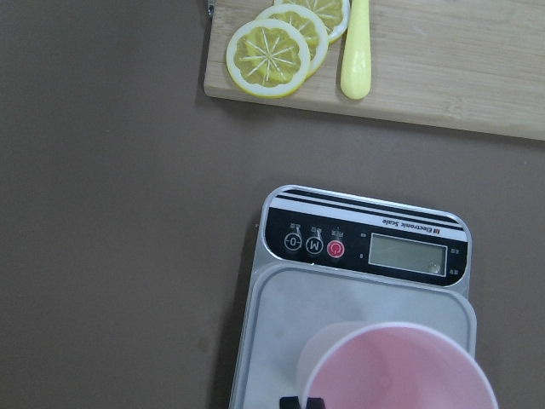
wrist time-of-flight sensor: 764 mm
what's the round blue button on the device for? there's no blue button there, the coloured one is red and has a power symbol on it.
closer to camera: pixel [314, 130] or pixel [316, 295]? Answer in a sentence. That would be pixel [316, 295].
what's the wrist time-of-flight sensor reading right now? it's reading 764 mm.
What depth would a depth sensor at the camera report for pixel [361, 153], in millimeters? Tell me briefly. Approximately 301 mm.
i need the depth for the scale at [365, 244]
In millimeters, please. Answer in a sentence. The camera is 267 mm from the scale at [365, 244].
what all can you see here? there's an electronic scale, a pink cup, some lemon slices, a wooden board and something with a pale yellow handle on a dark brown surface.
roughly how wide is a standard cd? a standard cd is about 12 cm across.
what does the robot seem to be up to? it looks like it's putting a cup on a scale or taking it off, though one photo can't show which.
